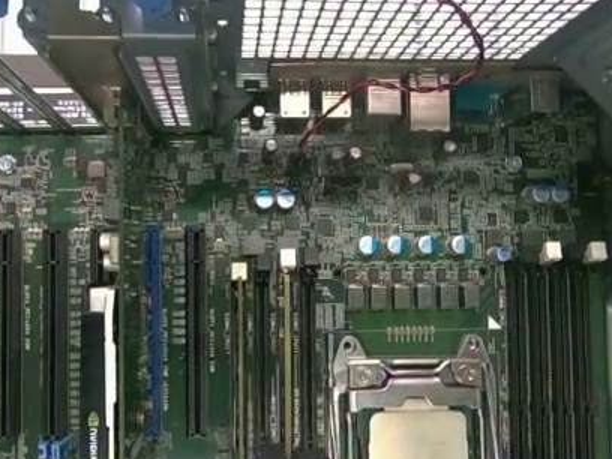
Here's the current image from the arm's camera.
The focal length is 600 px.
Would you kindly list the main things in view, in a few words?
Motherboard, processor, memory slots, expansion slots, capacitors, red wire, perforated panel
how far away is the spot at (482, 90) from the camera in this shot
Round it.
It's 27 centimetres away.
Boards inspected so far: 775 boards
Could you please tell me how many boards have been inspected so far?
So far, 775 boards have been inspected.
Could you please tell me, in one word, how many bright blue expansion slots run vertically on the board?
One
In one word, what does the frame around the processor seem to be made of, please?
Metal
